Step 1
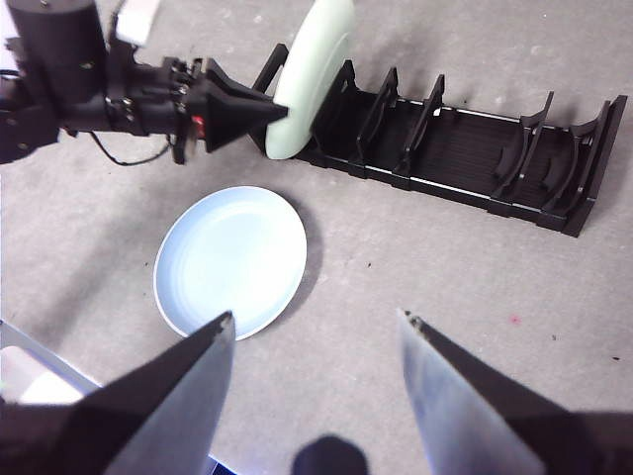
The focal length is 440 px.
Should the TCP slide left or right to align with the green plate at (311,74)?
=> Left
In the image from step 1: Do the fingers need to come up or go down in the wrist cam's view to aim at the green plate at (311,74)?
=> Up
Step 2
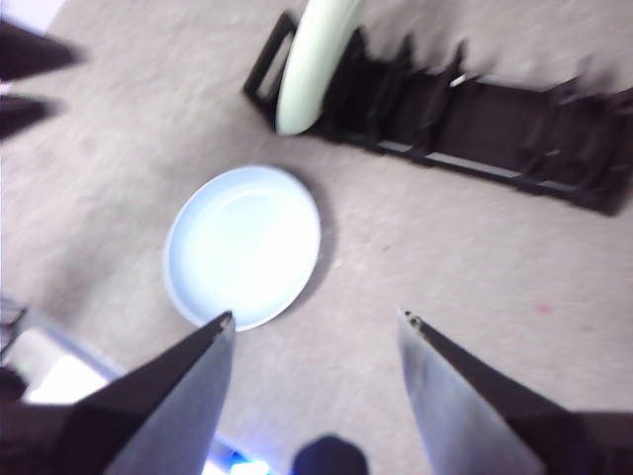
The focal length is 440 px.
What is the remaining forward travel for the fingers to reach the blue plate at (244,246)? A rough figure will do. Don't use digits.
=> Thirty-eight centimetres
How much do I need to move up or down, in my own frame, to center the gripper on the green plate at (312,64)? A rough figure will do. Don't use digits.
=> Seven centimetres up
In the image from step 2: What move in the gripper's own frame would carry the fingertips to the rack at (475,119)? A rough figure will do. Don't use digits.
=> Sixteen centimetres right, two centimetres up and thirty-eight centimetres forward
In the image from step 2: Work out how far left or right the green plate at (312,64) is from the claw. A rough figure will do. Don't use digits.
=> One centimetre left
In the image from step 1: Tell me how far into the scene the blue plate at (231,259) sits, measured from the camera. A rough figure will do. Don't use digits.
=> Fifty-six centimetres
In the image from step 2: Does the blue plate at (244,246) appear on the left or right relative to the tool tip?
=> Left
